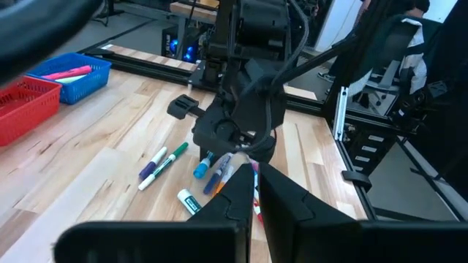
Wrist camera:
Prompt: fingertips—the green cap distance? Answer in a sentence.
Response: The green cap is 0.370 metres away.

